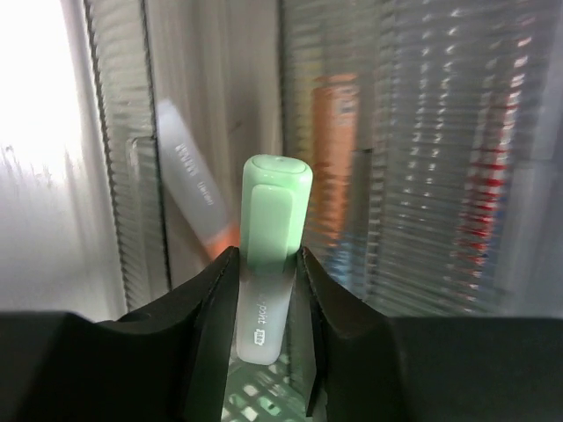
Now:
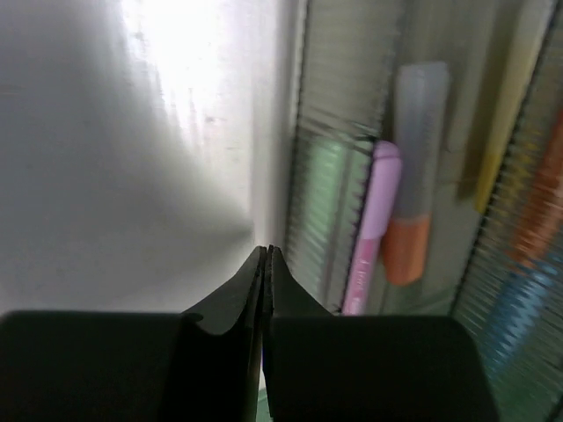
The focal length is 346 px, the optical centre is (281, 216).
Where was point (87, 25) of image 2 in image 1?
out of view
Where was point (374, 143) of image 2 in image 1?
[157, 145]
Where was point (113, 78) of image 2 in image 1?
out of view
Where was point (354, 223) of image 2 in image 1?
[162, 220]
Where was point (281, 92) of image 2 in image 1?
[87, 121]
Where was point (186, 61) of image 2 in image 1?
out of view
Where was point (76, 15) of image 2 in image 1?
out of view
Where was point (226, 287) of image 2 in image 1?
on the gripper
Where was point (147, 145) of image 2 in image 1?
out of view
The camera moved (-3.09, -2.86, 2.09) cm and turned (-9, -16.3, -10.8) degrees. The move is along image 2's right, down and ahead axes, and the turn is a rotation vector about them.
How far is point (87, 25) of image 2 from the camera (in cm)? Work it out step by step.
In image 1: out of view, so can't triangulate
Depth by eye ≈ 10.4 cm
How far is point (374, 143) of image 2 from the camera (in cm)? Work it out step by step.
In image 1: (157, 145)
Lens distortion: small
Corrected for the turn = (157, 145) rotated by (9, 16.3, 10.8) degrees = (277, 78)
Disparity in x = 277 − 374 = -97 px
Pixels from centre = 277 − 281 = -4 px
Depth = (focal length × move right − pixels from centre × move ahead) ÷ disparity = (346 × (-3.09) − (-4) × 2.09) ÷ (-97) = (-1069.14 − (-8.36)) ÷ (-97) = -1060.78 ÷ (-97) = 10.9 cm
